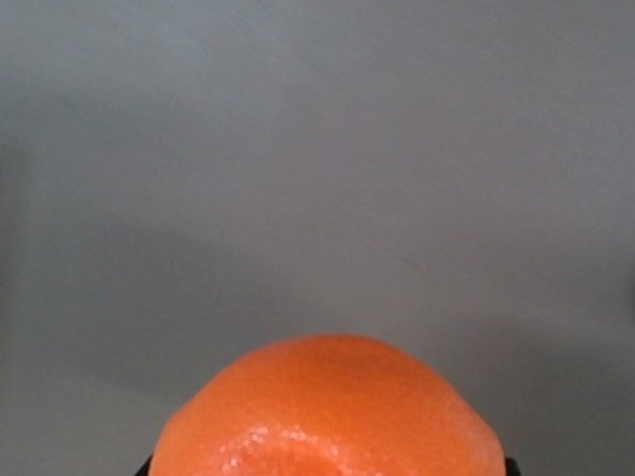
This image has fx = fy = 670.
Which of the point at (347, 281) or the orange at (326, 463) is the shorter distance from the camera?
=> orange at (326, 463)
Which of the point at (632, 399) or the point at (280, 402) is the shorter distance from the camera?
=> point at (280, 402)
How far from the camera would you say the point at (518, 435) is (cm)? Digits only.
=> 28.5
Need depth of the point at (194, 85) from the camera. I need it in cm. Digits only.
=> 29.2
